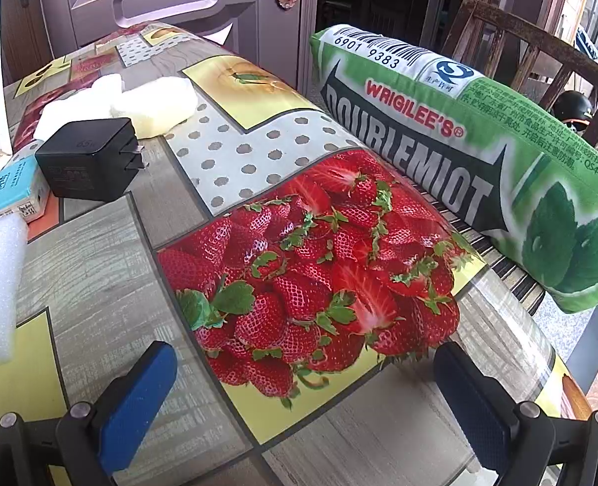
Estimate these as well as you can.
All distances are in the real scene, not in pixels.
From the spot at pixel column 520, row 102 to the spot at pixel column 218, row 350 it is 43.8 centimetres.
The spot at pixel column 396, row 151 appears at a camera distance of 45.8 centimetres.
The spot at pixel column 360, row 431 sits 9.1 centimetres from the camera.
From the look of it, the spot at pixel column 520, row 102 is 29.6 centimetres from the camera.
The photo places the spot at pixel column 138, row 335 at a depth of 11.4 centimetres.
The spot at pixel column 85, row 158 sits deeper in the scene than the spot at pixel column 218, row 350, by 2.3 centimetres.
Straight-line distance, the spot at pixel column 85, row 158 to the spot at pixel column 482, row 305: 21.7 centimetres.
